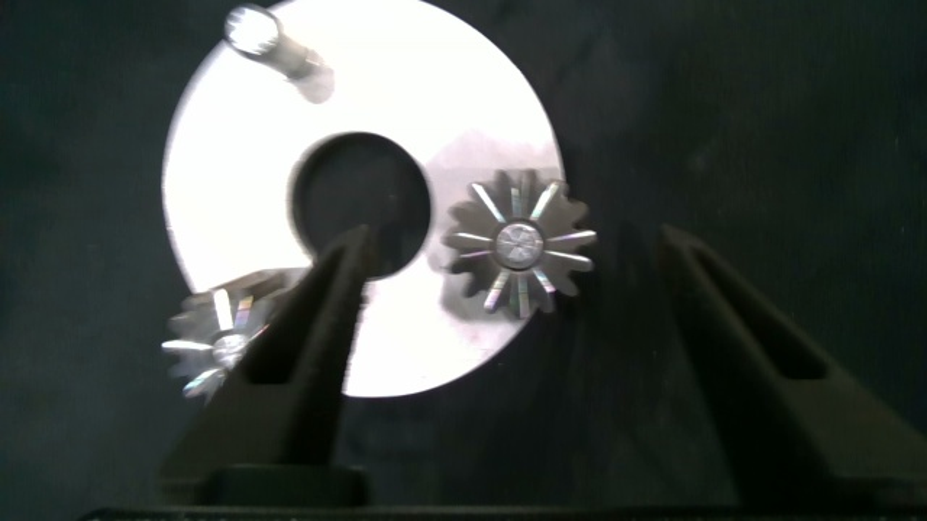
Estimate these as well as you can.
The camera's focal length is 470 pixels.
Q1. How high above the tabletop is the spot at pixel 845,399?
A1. 3.7 inches

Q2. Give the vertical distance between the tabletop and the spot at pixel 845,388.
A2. 3.6 inches

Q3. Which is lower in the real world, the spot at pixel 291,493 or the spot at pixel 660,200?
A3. The spot at pixel 660,200

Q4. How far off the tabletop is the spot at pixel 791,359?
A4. 3.3 inches

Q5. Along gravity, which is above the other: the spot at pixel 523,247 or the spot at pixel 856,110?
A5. The spot at pixel 523,247

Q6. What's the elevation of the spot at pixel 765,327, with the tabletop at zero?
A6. 3.0 inches

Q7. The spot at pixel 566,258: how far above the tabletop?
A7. 1.2 inches

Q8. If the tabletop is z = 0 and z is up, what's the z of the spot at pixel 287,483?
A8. 4.4 inches

